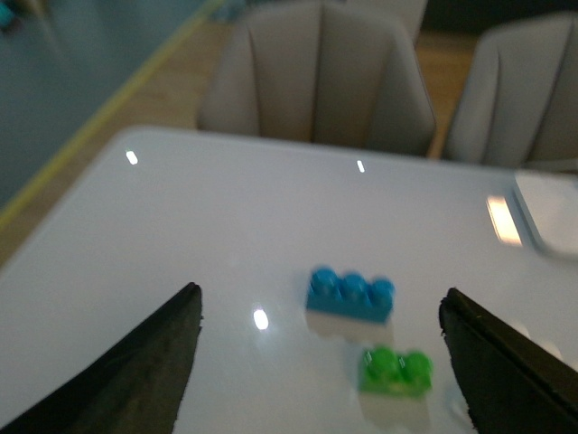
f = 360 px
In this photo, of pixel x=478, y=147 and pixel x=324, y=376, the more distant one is pixel x=478, y=147.
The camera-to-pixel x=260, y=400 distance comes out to 35.9 cm.
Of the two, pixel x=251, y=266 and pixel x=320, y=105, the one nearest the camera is pixel x=251, y=266.
